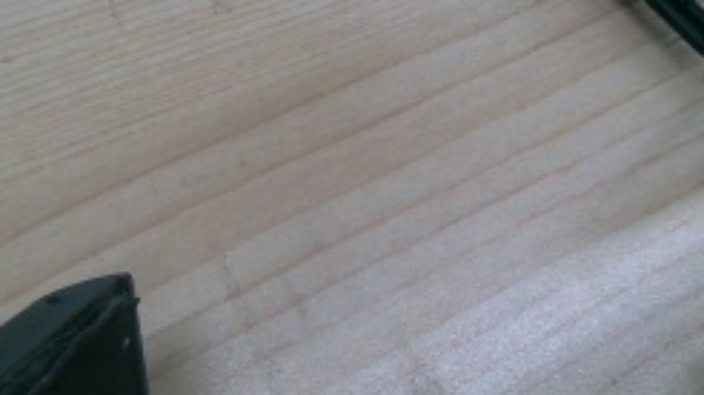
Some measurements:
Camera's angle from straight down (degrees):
32°
